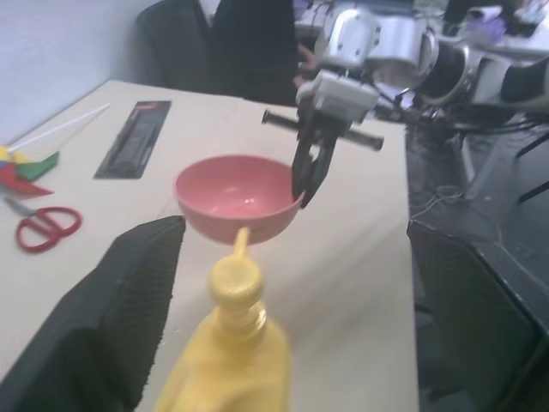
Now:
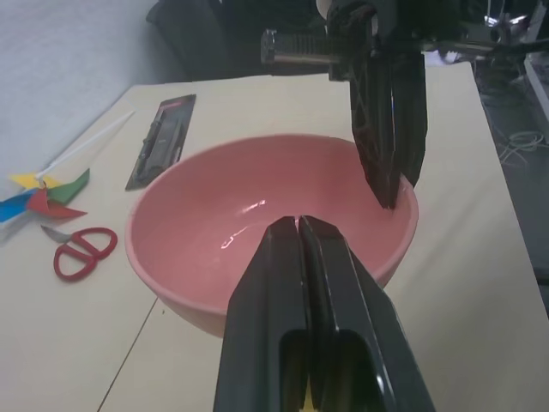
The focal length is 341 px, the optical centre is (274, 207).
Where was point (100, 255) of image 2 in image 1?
[64, 232]
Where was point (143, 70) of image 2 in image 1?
[123, 67]
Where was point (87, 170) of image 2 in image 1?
[57, 152]
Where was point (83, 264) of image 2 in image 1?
[46, 239]
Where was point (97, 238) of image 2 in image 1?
[62, 217]
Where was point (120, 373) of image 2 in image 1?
hidden
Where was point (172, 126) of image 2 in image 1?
[145, 127]
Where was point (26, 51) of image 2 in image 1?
[12, 28]
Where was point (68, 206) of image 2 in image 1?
[34, 183]
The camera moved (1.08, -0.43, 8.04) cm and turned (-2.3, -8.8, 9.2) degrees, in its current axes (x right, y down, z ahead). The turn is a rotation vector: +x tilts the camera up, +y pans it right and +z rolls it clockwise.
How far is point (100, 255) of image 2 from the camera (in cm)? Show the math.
Same point in image 1: (64, 232)
Lens distortion: small
Without the rotation = (64, 232) rotated by (2.3, 8.8, -9.2) degrees = (136, 244)
Disparity in x = 136 - 100 = 36 px
Pixels from centre = 136 - 274 = -138 px
Depth = (focal length * move right - pixels from centre * move ahead) / disparity = (341 * 1.08 - (-138) * 8.04) / 36 = (368.28 - (-1109.52)) / 36 = 1477.8 / 36 = 41.0 cm
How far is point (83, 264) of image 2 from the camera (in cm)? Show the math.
Same point in image 1: (46, 239)
Lens distortion: small
Without the rotation = (46, 239) rotated by (2.3, 8.8, -9.2) degrees = (122, 252)
Disparity in x = 122 - 83 = 39 px
Pixels from centre = 122 - 274 = -152 px
Depth = (focal length * move right - pixels from centre * move ahead) / disparity = (341 * 1.08 - (-152) * 8.04) / 39 = (368.28 - (-1222.08)) / 39 = 1590.36 / 39 = 40.8 cm
